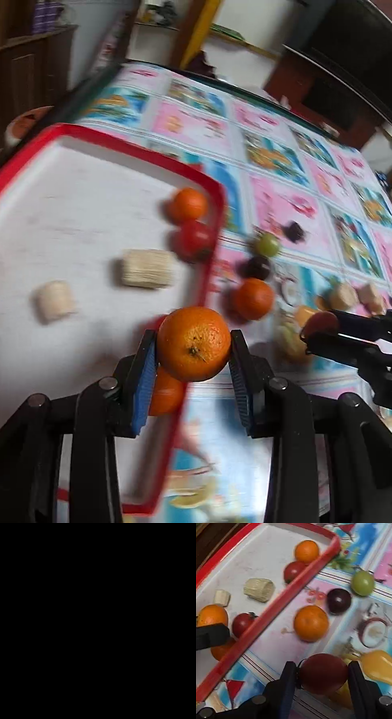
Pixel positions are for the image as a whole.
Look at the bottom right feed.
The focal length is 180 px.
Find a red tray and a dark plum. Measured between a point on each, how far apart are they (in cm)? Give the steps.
Red tray: pixel (276, 605), depth ≈ 19.7 cm
Dark plum: pixel (339, 601), depth ≈ 17.8 cm
Offset across the image ≈ 6.8 cm
Depth offset = 19.7 − 17.8 = 1.9 cm
Straight-line distance = √(offset across the image² + depth offset²) = √(6.8² + 1.9²) = 7.1 cm
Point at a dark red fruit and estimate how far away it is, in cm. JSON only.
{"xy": [323, 674], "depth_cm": 10.9}
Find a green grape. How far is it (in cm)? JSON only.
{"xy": [362, 583], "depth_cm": 17.9}
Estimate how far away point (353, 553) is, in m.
0.23
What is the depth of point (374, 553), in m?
0.22
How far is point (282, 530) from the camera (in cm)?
29.4
